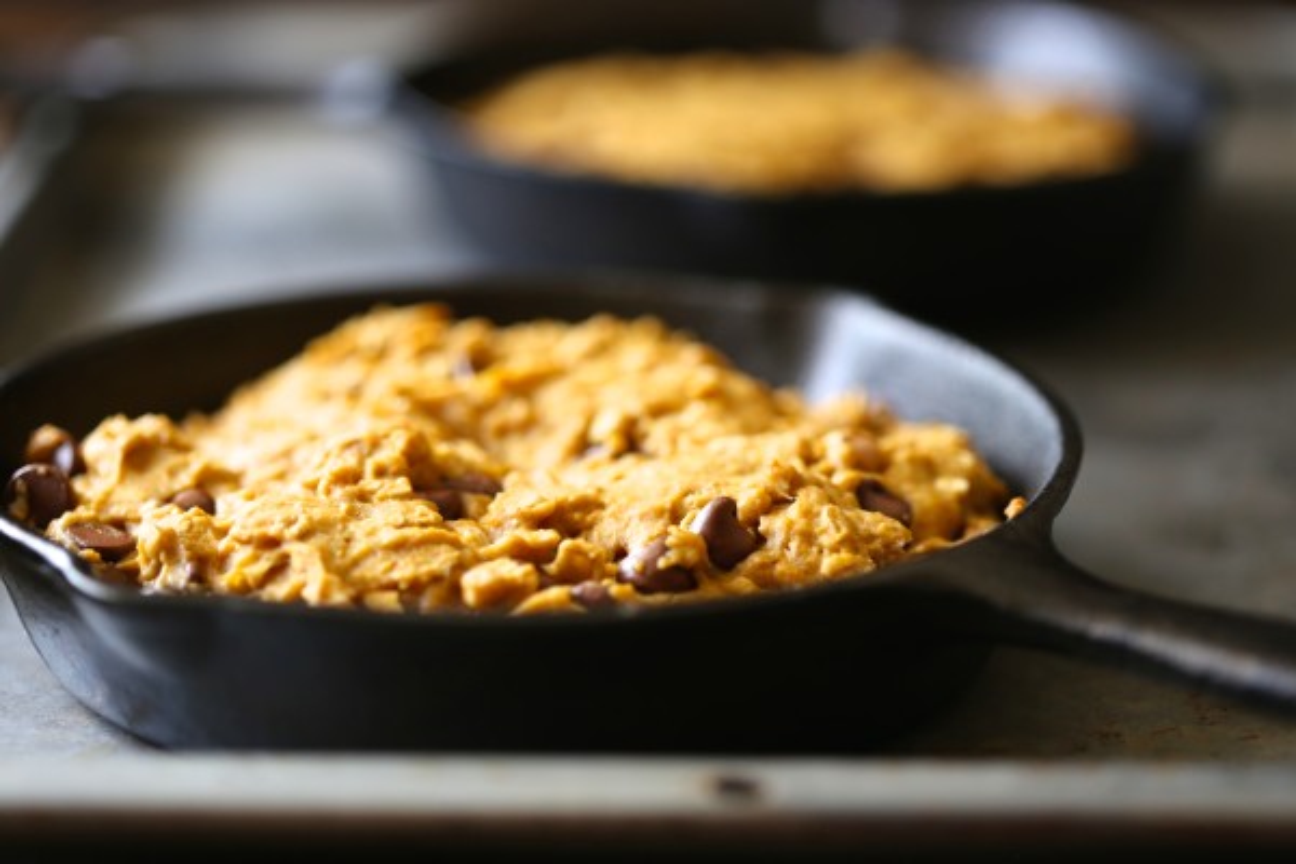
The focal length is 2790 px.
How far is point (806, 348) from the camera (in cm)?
45.3
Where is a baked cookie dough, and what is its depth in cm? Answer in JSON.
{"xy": [791, 126], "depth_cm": 57.8}
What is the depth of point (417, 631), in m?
0.326
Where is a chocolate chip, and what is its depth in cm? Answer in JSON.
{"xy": [653, 573], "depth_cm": 35.1}
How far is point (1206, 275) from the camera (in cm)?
58.8
